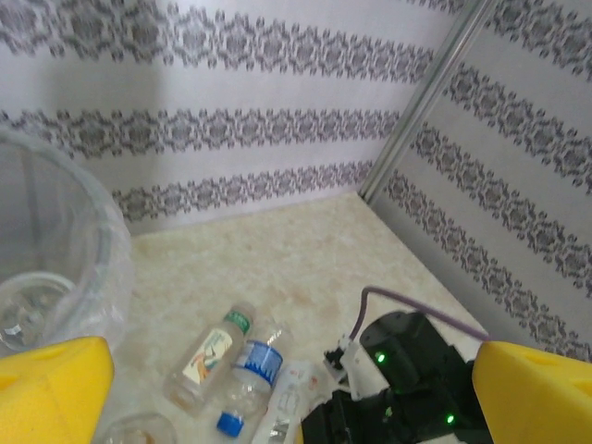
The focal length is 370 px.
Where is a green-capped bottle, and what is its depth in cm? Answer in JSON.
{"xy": [198, 374], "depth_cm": 43.7}
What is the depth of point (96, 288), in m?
0.234
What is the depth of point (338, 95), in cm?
66.0
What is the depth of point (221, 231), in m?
0.699
